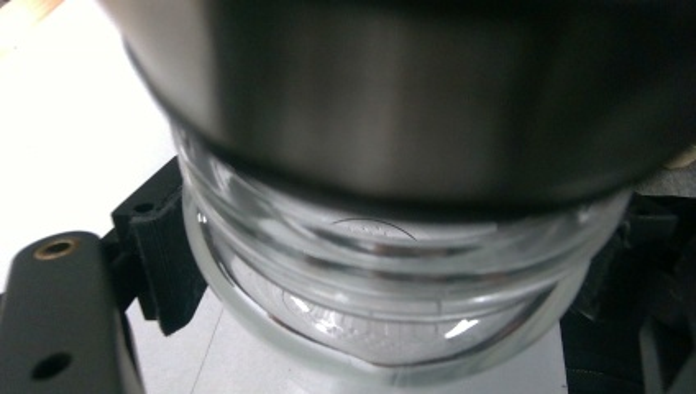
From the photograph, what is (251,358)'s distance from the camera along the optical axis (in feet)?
0.67

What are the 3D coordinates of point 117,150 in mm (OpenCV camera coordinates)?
(-188, -38, 289)

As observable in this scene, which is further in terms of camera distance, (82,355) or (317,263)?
(317,263)

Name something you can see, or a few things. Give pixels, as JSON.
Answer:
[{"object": "lid", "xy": [411, 99]}, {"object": "clear glass jar", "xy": [386, 253]}]

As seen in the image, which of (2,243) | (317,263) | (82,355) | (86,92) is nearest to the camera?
(82,355)

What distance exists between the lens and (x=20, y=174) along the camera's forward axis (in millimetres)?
274

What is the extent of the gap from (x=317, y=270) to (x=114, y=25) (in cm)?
45.1

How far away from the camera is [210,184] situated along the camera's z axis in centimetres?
8.1

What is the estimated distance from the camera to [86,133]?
0.30 m

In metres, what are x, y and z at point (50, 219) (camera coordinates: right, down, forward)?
(-0.213, 0.016, 0.252)

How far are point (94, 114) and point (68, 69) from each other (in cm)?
8.0

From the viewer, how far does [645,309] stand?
2.81 inches

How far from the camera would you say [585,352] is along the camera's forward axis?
0.20 m

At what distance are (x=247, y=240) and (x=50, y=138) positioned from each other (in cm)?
32.2

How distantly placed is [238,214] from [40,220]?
0.26 m

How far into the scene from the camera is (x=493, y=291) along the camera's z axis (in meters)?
0.07

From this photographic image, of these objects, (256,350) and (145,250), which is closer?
(145,250)

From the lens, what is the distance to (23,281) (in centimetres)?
6.1
